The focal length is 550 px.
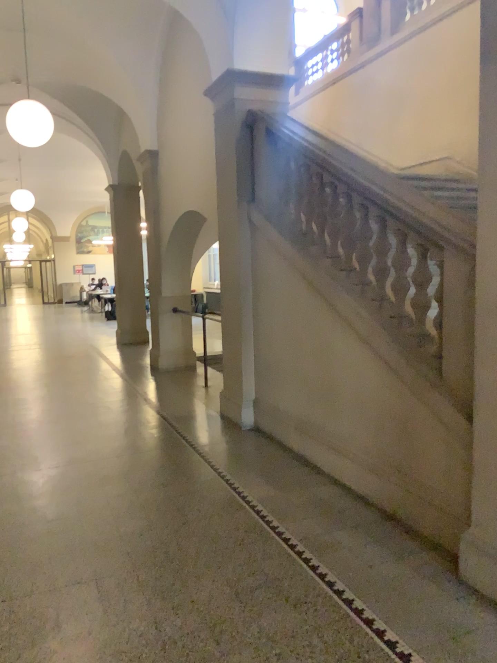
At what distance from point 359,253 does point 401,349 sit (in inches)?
32.6

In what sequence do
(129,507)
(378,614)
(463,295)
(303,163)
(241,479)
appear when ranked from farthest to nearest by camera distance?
(303,163) → (241,479) → (129,507) → (463,295) → (378,614)

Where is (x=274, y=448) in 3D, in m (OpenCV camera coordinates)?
(0.23, 1.08, 4.77)

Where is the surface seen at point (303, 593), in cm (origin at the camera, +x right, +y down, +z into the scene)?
(26, 128, 260)

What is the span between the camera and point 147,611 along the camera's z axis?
8.18 feet

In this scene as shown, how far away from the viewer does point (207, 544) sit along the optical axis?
10.1 feet

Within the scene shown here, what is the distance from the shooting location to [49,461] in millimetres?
4477

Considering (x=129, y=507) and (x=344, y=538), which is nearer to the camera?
(x=344, y=538)

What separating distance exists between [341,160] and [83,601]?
306 cm

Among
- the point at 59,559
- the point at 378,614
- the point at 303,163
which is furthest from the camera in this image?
the point at 303,163

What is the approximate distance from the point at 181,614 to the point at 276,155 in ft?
11.8

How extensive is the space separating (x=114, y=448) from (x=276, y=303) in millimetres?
1892

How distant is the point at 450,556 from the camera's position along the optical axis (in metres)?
2.82

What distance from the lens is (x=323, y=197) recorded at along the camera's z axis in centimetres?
413

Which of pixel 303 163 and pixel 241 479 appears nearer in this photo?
pixel 241 479

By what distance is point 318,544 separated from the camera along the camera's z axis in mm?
3047

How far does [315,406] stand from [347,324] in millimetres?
814

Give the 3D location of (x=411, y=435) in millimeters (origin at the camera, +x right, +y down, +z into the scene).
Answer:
(944, 637, 3156)

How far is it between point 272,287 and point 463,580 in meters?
2.83

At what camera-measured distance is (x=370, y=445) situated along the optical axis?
3.55 metres

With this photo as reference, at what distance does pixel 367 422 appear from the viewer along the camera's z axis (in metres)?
3.56

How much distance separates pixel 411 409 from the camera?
10.3ft
